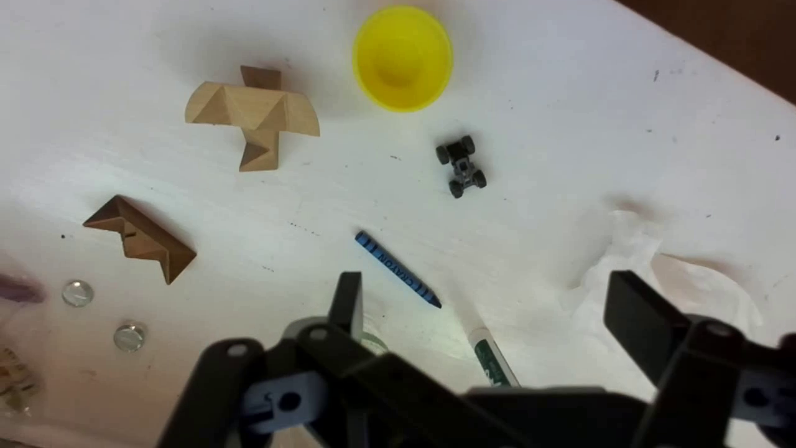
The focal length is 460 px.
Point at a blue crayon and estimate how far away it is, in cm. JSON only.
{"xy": [398, 268], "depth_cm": 32.8}
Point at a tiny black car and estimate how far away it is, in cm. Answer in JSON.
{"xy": [461, 166], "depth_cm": 31.0}
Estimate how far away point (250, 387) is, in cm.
10.0
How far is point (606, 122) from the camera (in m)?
0.321
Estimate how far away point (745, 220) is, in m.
0.355
